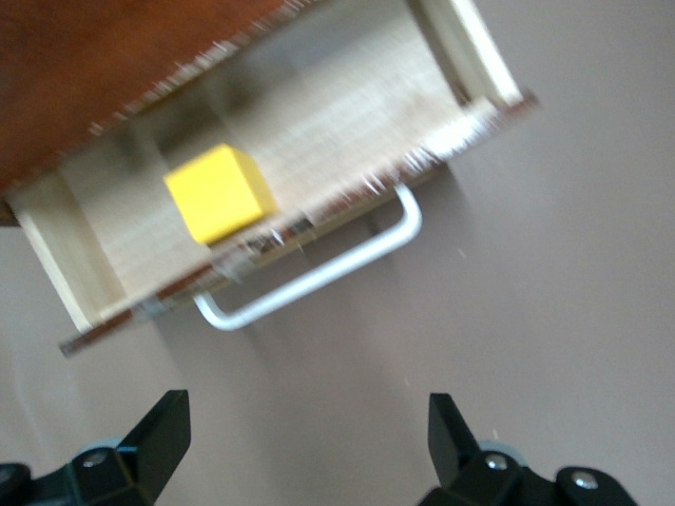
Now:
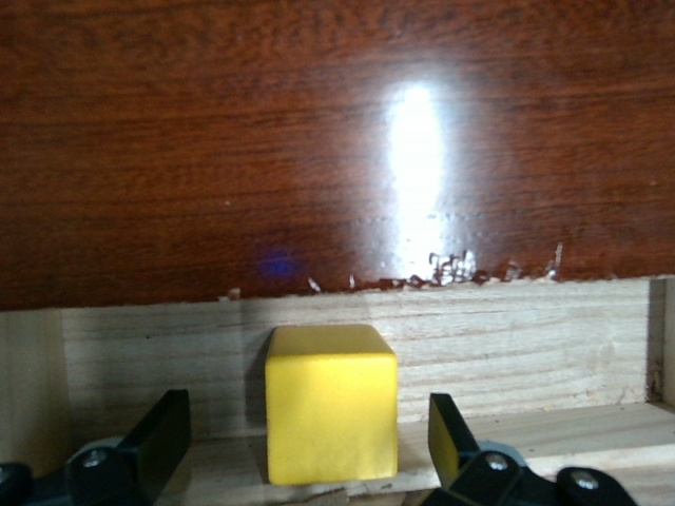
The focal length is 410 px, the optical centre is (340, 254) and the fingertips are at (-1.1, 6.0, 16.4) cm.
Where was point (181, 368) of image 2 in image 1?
[163, 236]
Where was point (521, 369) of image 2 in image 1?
[361, 140]
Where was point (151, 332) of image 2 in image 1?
[137, 219]
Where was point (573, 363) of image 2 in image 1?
[398, 122]
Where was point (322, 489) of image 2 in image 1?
[227, 243]
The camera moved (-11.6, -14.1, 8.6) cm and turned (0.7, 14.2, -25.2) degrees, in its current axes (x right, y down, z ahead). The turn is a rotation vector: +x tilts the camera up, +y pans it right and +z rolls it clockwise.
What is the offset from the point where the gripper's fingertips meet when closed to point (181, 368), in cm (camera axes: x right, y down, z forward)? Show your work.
In image 1: (163, 236)
Lens distortion: small
Without the rotation = (163, 236) rotated by (-0.7, -14.2, 25.2) degrees = (58, 130)
Parallax in y = 130 - 368 = -238 px
Pixels from centre = 130 - 254 = -124 px
Depth = (focal length · move down - pixels from centre · move ahead) / parallax = (410 · (-14.1) - (-124) · 8.6) / (-238) = (-5781 - (-1066.4)) / (-238) = -4714.6 / (-238) = 19.8 cm
Right of the camera = (x - centre x) · depth / focal length = (181 - 340) · 19.8 / 410 = -7.7 cm
Down from the camera = (y - centre y) · depth / focal length = (368 - 254) · 19.8 / 410 = 5.5 cm
From the fingertips = (right, down, depth) - fingertips = (-7.7, 5.5, 19.8) - (-1.1, 6.0, 16.4) = (-6.6, -0.5, 3.4) cm
Would the fingertips close on that exact spot? no
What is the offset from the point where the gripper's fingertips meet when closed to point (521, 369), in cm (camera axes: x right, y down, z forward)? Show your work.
In image 1: (361, 140)
Lens distortion: small
Without the rotation = (361, 140) rotated by (-0.7, -14.2, 25.2) degrees = (308, 143)
Parallax in y = 143 - 369 = -226 px
Pixels from centre = 143 - 254 = -111 px
Depth = (focal length · move down - pixels from centre · move ahead) / parallax = (410 · (-14.1) - (-111) · 8.6) / (-226) = (-5781 - (-954.6)) / (-226) = -4826.4 / (-226) = 21.4 cm
Right of the camera = (x - centre x) · depth / focal length = (521 - 340) · 21.4 / 410 = 9.4 cm
Down from the camera = (y - centre y) · depth / focal length = (369 - 254) · 21.4 / 410 = 6.0 cm
From the fingertips = (right, down, depth) - fingertips = (9.4, 6.0, 21.4) - (-1.1, 6.0, 16.4) = (10.5, 0.0, 5.0) cm
Would the fingertips close on that exact spot? no
